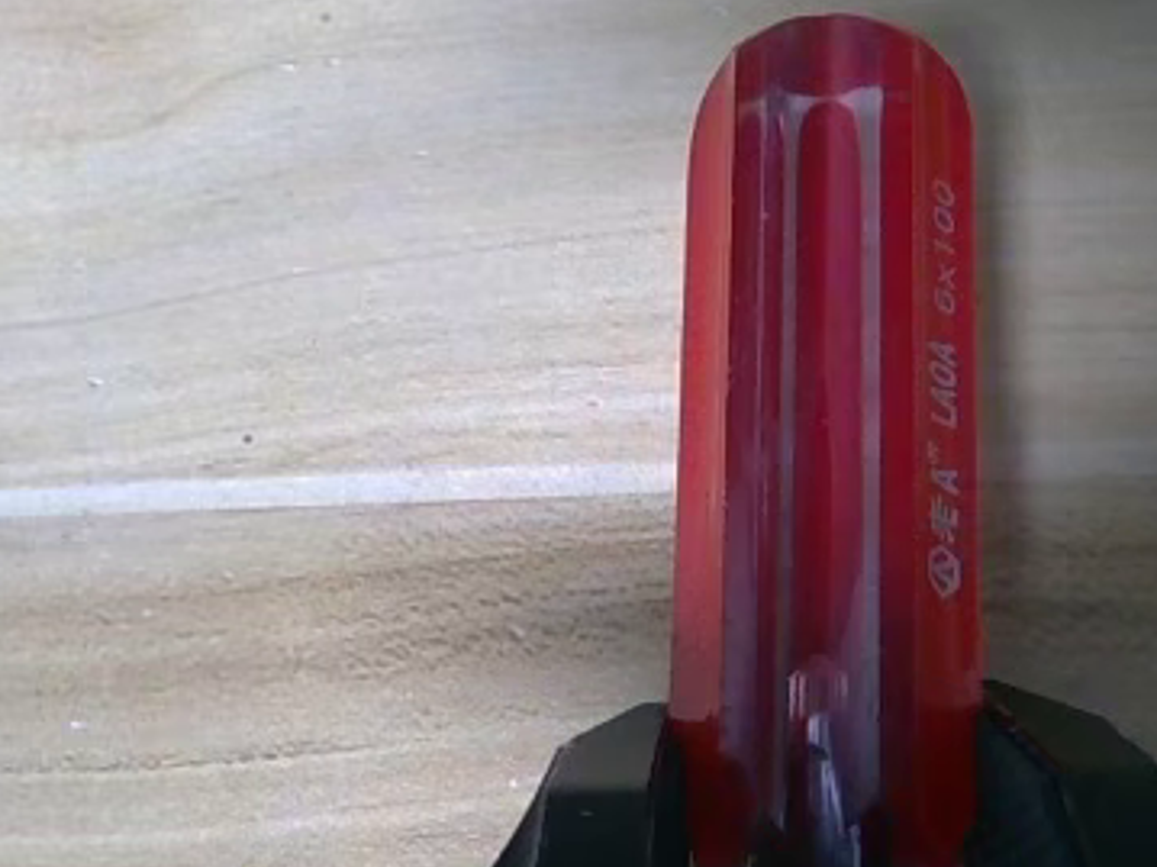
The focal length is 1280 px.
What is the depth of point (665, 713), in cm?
9.6
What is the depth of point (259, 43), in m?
0.137
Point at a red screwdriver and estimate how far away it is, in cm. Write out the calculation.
Pixel: (829, 584)
Edges: (671, 705), (978, 703)
Span in the image = √((978 - 671)² + (705 - 703)²) = 307 px
Physical span ≈ 2.2 cm
Distance = focal length × physical span / span in the image = 1280 × 2.2 / 307 = 9.2 cm
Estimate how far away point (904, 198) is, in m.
0.095
